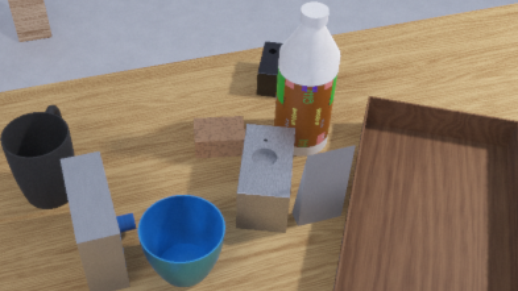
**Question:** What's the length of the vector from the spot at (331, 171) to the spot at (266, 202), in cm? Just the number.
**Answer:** 7.6

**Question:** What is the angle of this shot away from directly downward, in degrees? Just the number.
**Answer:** 45

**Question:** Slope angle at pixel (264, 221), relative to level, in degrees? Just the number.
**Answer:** 90

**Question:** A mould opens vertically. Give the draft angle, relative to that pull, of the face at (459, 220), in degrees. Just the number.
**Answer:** 90

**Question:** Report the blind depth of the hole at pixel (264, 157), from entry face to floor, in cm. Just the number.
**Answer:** 0.7

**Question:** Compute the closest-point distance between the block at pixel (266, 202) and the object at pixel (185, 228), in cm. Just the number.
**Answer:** 3.3

